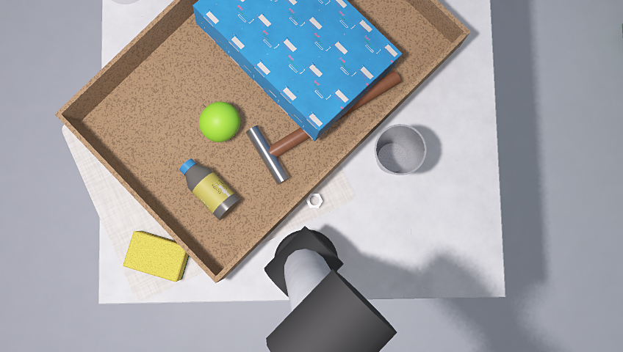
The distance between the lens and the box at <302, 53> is 0.913 m.
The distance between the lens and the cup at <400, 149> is 0.978 m.
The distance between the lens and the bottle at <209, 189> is 0.930 m.
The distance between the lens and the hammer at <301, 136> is 0.961 m.
